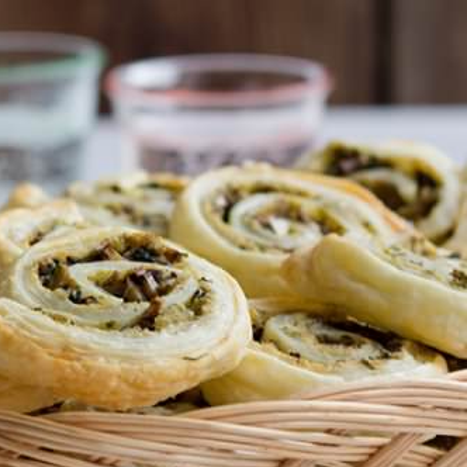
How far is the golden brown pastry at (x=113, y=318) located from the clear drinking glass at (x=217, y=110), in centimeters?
43.1 cm.
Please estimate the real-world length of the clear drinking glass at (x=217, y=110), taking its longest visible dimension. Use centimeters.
9.1 cm.
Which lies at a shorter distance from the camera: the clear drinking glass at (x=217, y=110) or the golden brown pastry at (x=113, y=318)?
The golden brown pastry.
